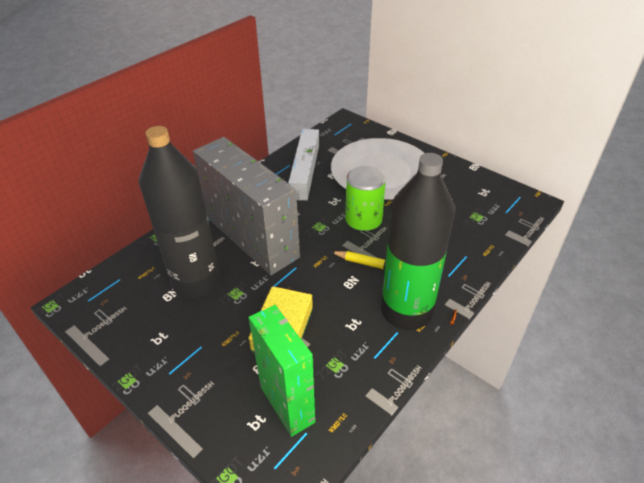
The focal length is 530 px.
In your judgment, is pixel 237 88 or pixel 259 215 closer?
pixel 259 215

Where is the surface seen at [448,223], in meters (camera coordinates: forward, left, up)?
(0.723, -0.174, 0.025)

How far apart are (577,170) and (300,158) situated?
0.620 meters

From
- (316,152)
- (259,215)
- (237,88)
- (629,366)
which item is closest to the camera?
(259,215)

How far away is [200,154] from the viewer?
0.954 m

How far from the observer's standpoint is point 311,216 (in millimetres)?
1077

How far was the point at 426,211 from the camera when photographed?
70.5 centimetres

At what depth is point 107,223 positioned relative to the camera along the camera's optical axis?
1361 millimetres

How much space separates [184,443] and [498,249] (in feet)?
2.127

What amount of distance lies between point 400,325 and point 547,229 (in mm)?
649

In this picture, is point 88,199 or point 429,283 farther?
point 88,199

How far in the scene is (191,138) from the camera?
4.760 feet

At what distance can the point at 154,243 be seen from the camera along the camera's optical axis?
1026mm

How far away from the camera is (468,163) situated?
1.202 meters

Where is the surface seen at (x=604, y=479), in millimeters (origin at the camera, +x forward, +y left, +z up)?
(1588, -850, -715)

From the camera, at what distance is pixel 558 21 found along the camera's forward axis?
40.94 inches

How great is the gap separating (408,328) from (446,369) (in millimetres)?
1082

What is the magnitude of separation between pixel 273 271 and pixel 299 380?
33.0 centimetres

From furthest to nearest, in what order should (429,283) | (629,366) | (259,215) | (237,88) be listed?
(629,366) > (237,88) > (259,215) > (429,283)

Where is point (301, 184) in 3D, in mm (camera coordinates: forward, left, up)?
(1086, 42, 117)

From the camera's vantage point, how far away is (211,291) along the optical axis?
36.86 inches

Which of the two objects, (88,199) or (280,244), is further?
(88,199)

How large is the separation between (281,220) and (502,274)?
0.413 meters
